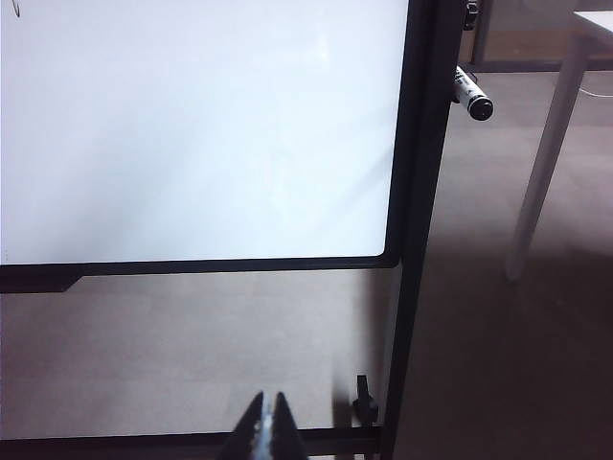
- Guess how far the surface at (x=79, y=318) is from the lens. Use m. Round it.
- Its depth is about 1.36 m.
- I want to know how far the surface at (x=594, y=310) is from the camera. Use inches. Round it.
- 50 in from the camera.
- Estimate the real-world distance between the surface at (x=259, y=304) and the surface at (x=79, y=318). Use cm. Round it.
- Estimated: 56 cm.
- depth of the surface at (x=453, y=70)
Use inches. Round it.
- It's about 13 in away.
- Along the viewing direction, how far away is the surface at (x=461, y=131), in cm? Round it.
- 231 cm, roughly.
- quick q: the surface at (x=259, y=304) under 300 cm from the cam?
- yep
